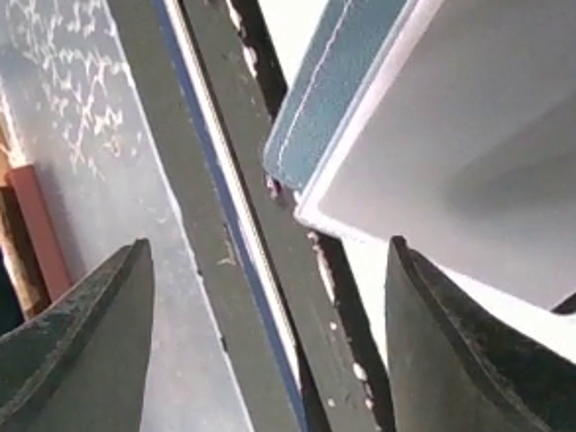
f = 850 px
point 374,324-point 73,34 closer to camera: point 374,324
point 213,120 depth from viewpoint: 330 millimetres
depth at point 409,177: 147 millimetres
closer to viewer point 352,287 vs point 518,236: point 518,236
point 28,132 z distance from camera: 664 millimetres
